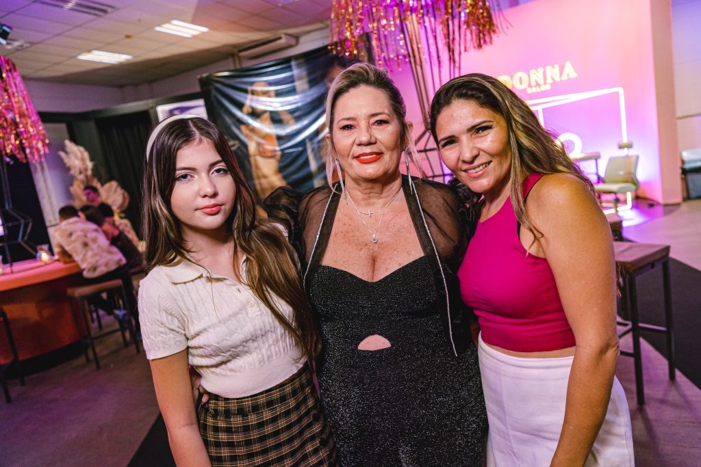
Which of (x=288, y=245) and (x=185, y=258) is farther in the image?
(x=288, y=245)

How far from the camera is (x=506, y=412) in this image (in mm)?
1240

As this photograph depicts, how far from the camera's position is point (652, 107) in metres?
7.38

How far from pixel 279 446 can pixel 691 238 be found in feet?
19.9

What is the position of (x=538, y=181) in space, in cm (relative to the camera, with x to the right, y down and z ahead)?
(50, -14, 113)

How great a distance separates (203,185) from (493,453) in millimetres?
1204

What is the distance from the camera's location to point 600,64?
7.94m

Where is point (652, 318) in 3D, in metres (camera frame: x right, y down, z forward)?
(2.47, 0.70, 3.49)

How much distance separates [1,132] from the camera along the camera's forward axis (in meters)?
5.14

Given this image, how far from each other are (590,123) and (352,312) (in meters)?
8.69

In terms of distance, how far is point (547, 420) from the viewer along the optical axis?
1162 millimetres

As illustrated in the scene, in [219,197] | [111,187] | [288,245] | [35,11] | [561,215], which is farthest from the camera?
[111,187]

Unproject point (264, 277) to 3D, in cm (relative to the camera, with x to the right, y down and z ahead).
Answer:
(-26, 14, 130)

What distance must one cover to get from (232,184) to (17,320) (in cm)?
473

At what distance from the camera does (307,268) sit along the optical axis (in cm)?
148

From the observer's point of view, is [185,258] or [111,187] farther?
[111,187]

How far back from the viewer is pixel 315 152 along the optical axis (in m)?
7.41

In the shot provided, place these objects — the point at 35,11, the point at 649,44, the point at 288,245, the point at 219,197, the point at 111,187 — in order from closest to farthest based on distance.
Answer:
the point at 219,197 < the point at 288,245 < the point at 35,11 < the point at 649,44 < the point at 111,187

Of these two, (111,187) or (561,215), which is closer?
(561,215)

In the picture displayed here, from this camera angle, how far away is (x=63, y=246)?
4801 mm

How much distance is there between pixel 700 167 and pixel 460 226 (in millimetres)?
8915

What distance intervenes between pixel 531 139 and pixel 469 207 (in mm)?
350

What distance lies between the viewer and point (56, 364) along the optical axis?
488 cm
